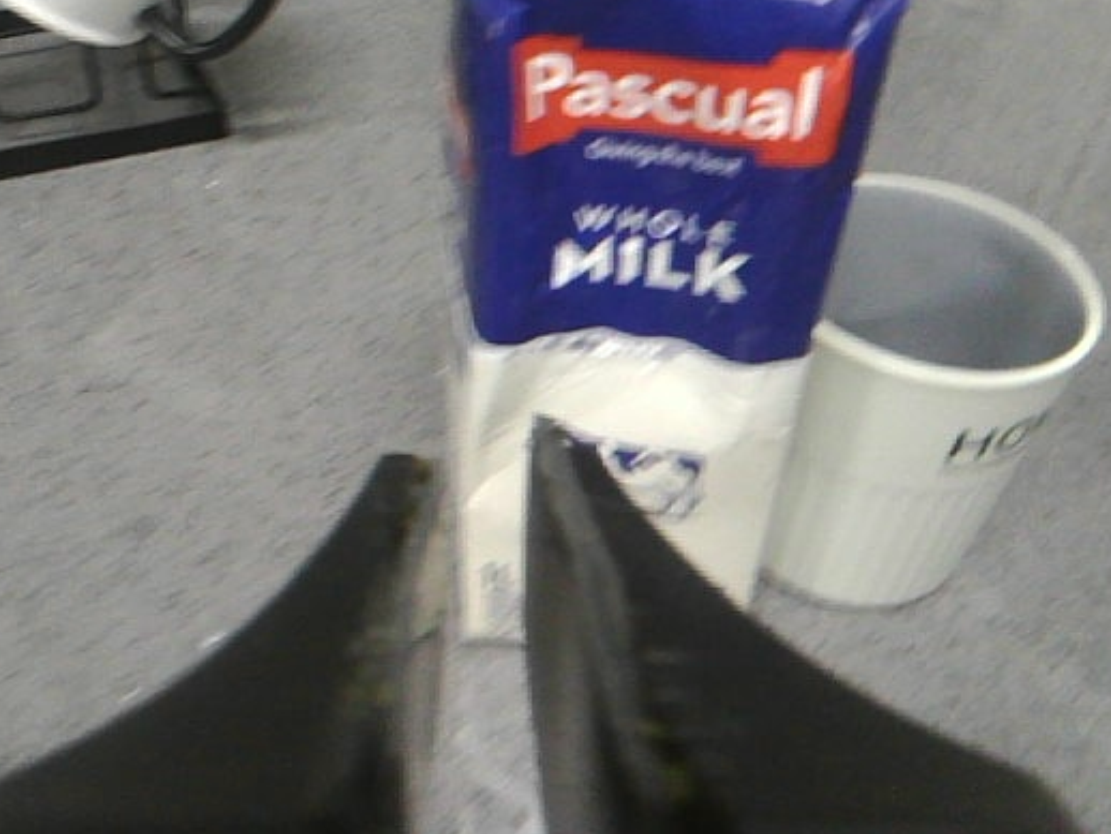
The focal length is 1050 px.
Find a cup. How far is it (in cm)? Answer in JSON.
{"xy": [931, 412], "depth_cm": 23.5}
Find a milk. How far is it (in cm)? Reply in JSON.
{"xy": [674, 196], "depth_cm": 18.8}
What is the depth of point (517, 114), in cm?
17.9
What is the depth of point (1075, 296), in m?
0.257
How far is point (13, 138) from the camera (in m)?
0.442
